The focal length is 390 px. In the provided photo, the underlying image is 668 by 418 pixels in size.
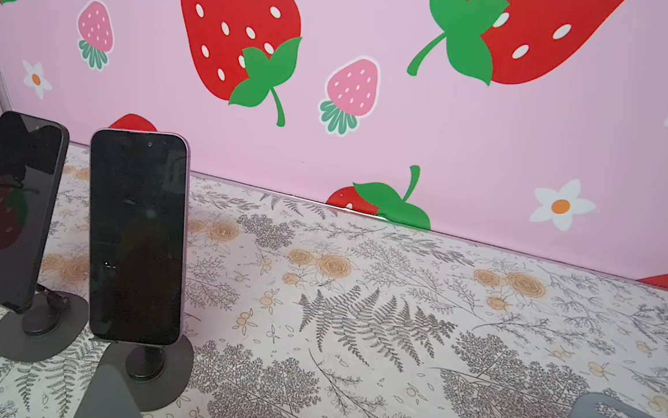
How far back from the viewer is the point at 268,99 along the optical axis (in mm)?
557

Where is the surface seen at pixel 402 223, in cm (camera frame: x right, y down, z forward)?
(9.3, 2.1, 59.6)

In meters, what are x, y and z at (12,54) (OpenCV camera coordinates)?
(-0.573, -0.261, 0.610)

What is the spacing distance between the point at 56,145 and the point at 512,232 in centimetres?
54.1

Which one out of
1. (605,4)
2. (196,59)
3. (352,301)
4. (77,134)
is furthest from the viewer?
(77,134)

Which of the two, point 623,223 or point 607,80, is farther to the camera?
point 623,223

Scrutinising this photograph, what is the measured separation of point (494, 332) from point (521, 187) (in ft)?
0.647

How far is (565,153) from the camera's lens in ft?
1.695

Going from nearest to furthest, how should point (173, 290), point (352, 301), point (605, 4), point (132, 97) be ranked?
point (173, 290) → point (352, 301) → point (605, 4) → point (132, 97)

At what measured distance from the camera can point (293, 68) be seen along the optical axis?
0.533m

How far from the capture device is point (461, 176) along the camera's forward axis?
0.551 meters

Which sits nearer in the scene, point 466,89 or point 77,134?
point 466,89

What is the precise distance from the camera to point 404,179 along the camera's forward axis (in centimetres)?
56.8

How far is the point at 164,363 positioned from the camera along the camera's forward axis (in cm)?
31.3

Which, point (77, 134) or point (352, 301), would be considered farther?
point (77, 134)

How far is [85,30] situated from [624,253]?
0.804m

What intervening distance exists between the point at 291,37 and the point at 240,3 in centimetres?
7.9

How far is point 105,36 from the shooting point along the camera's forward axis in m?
0.564

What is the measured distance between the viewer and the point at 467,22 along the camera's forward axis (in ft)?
1.561

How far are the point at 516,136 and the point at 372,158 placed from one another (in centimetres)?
16.7

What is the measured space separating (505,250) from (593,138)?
14.7 cm

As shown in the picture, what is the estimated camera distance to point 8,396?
26.2 cm

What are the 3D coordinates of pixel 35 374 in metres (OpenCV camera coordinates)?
(-0.255, 0.133, 0.281)
